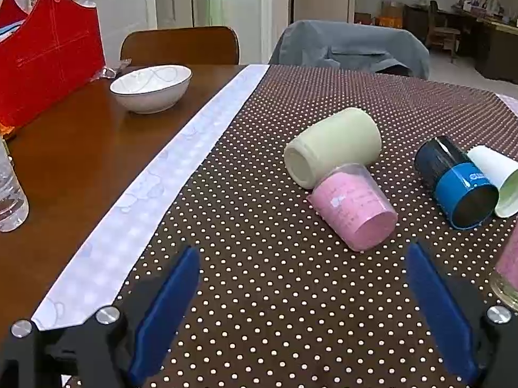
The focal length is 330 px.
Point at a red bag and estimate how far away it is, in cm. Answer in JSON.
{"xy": [53, 54], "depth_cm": 59.5}
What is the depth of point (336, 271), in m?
0.290
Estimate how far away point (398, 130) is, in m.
0.538
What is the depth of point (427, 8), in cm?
414.1
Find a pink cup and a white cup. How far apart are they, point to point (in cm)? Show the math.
Pink cup: at (347, 199), depth ≈ 29.9 cm
White cup: at (512, 177), depth ≈ 34.9 cm
Gap in the image plane ≈ 22.3 cm
Depth gap = 34.9 - 29.9 = 5.0 cm
Total distance = sqrt(gap in the image plane^2 + depth gap^2) = sqrt(22.3^2 + 5.0^2) = 22.9 cm
